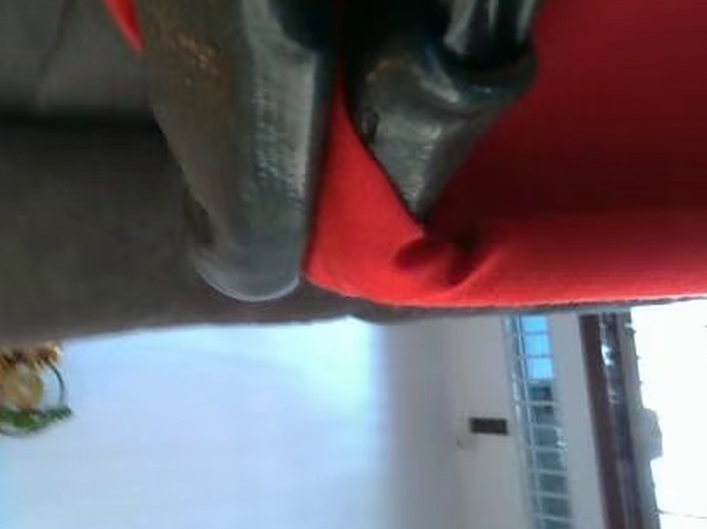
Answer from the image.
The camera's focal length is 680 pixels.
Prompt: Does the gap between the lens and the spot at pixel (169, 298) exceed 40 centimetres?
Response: yes

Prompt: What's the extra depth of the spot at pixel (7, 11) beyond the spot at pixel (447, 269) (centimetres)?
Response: 49.1 centimetres

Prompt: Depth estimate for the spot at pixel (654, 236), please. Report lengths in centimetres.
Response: 8.0 centimetres

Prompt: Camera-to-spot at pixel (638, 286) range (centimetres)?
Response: 7.9 centimetres

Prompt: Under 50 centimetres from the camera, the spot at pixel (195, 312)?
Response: no

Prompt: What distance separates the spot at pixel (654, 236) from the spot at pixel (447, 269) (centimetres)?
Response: 2.5 centimetres

